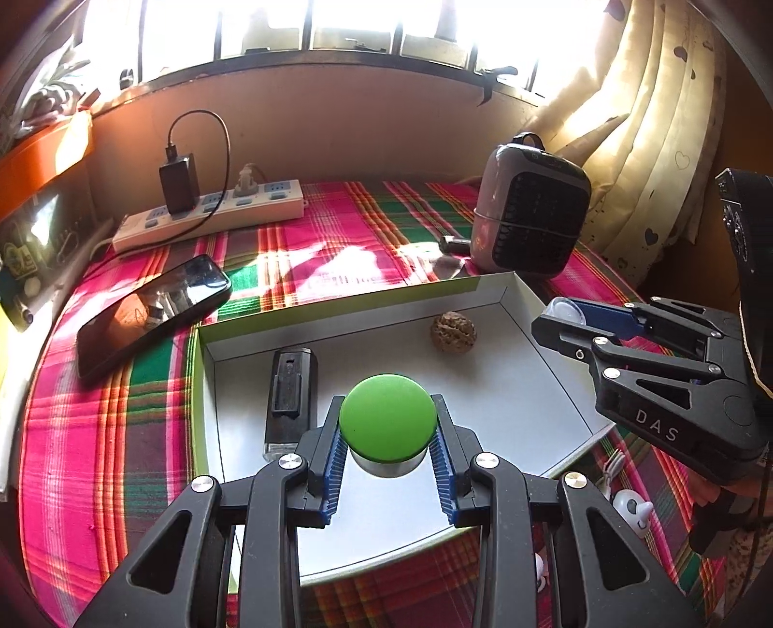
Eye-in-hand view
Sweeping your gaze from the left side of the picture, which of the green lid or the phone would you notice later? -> the green lid
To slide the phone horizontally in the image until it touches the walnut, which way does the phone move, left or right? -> right
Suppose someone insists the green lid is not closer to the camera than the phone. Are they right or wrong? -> wrong
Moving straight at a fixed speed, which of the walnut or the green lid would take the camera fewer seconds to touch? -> the green lid
